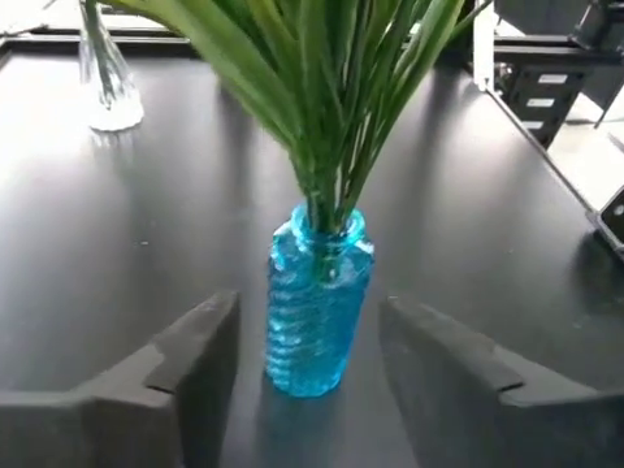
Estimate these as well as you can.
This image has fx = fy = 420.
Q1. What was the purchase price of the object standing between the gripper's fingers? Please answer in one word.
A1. Unknown

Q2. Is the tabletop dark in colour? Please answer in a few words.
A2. Yes, it is dark.

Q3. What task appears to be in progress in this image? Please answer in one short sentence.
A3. The gripper appears to be positioned to grasp a vase.

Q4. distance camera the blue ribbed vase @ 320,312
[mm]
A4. 212

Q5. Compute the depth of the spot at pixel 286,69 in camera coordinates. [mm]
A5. 126

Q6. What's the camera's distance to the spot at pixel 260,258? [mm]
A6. 363

